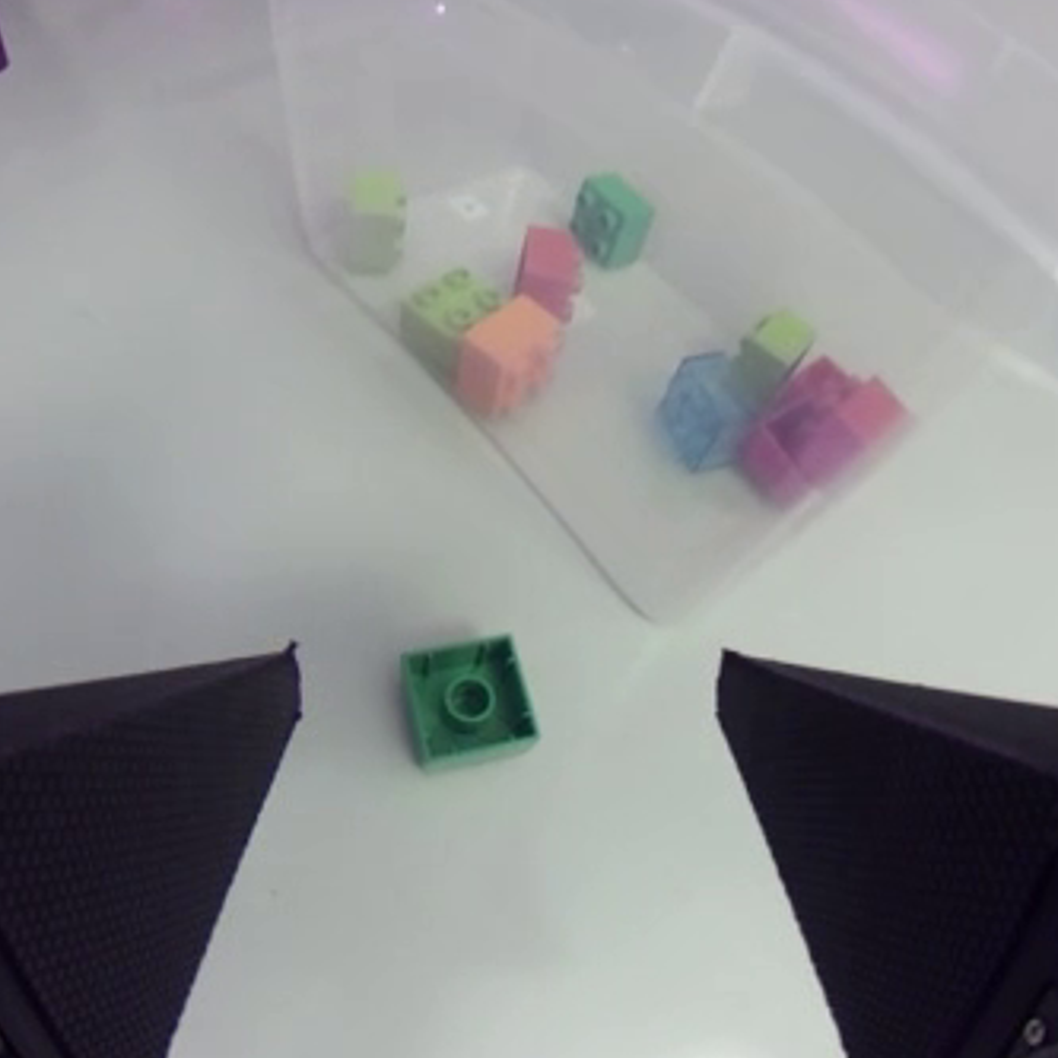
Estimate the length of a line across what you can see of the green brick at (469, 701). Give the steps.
Real span ≈ 3.4 cm
Endpoints: (408, 714), (526, 690)
Apparent span = sqrt((526 - 408)^2 + (714 - 690)^2) = 120 px
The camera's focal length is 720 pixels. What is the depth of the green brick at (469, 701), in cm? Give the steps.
Depth = focal length * real span / apparent span = 720 * 3.4 / 120 = 20.4 cm
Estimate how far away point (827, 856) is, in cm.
7.1
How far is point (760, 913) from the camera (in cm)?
18.4
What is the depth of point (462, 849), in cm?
18.5
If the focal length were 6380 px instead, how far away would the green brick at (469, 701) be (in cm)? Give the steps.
Depth = focal length * real span / apparent span = 6380 * 3.4 / 120 = 180.8 cm
